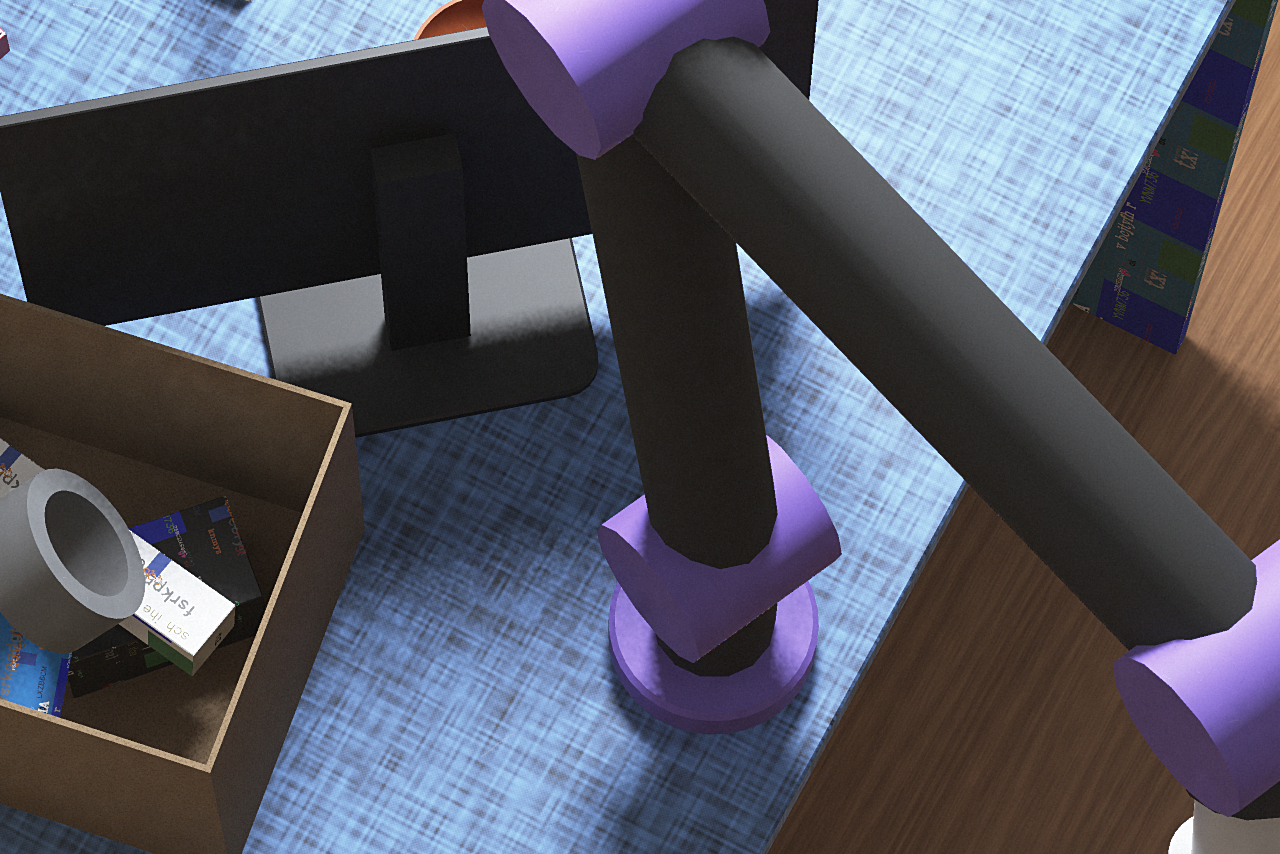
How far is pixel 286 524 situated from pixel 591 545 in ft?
0.68

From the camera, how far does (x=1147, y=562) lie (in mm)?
2767

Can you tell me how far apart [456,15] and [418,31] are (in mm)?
35

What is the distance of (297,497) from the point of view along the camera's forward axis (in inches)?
136.33

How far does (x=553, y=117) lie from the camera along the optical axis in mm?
2810

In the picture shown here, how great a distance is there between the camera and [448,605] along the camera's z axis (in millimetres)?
3466

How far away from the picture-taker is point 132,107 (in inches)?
124.55

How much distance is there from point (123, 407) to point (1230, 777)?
0.95m

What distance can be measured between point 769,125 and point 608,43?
3.86 inches

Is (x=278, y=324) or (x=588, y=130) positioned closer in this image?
(x=588, y=130)

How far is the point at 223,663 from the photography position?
135.67 inches

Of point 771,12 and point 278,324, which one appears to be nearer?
point 771,12

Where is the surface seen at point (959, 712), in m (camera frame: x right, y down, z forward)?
(0.266, 0.237, 4.302)

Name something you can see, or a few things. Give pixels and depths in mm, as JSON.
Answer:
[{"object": "monitor", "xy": [336, 219], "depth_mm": 3375}]

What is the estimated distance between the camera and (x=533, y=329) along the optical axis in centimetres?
353.2

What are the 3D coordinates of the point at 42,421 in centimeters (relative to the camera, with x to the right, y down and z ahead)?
(-40.3, -0.4, 349.1)

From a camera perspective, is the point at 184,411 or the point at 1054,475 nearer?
the point at 1054,475

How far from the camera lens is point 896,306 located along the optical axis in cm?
276.3
